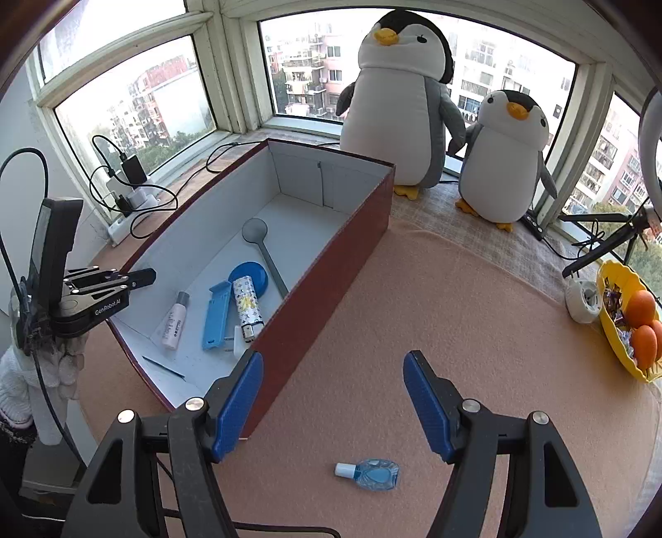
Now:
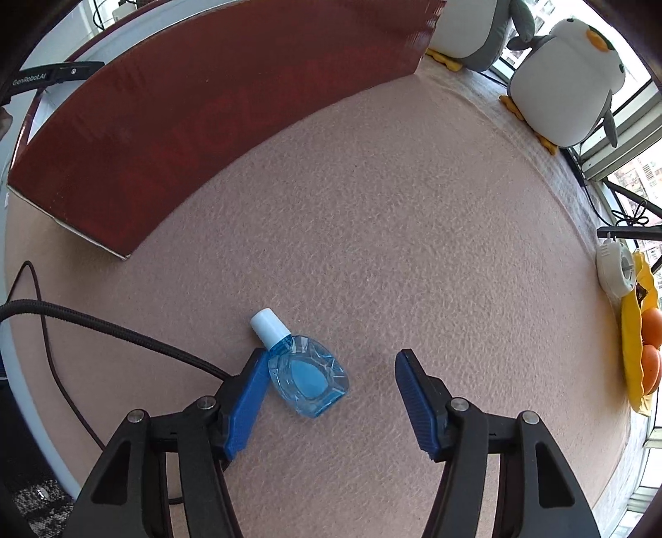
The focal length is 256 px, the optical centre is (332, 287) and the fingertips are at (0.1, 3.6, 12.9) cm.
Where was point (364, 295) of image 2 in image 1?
[401, 423]
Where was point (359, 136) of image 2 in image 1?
[369, 320]
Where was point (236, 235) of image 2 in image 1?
[321, 412]
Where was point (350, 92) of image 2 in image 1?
[352, 281]
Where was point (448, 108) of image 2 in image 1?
[420, 255]
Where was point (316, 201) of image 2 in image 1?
[359, 380]
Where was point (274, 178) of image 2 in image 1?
[330, 372]
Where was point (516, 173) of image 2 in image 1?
[481, 284]
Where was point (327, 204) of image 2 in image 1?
[366, 379]
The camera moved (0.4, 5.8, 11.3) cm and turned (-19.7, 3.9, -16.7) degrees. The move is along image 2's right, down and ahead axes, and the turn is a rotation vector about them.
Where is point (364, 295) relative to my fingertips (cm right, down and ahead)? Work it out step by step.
In image 1: (401, 423)
Lens distortion: too large to triangulate
Estimated depth ≈ 13.6 cm
Right of the camera = (x - centre x) · depth / focal length = (364 - 332) · 13.6 / 256 = 1.7 cm
Down from the camera = (y - centre y) · depth / focal length = (295 - 287) · 13.6 / 256 = 0.4 cm
Offset = (right, down, depth) - fingertips = (1.7, 0.4, 13.6) - (0.1, 3.6, 12.9) = (1.6, -3.2, 0.7) cm
Between the fingers? no
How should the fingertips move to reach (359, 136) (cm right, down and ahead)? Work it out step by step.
In image 1: (369, 320)
Lens distortion: too large to triangulate
Estimated depth ≈ 15.8 cm
Right of the camera ≈ 1.9 cm
Down from the camera ≈ -10.7 cm
Offset = (right, down, depth) - fingertips = (1.9, -10.7, 15.8) - (0.1, 3.6, 12.9) = (1.8, -14.3, 2.9) cm
Between the fingers? no
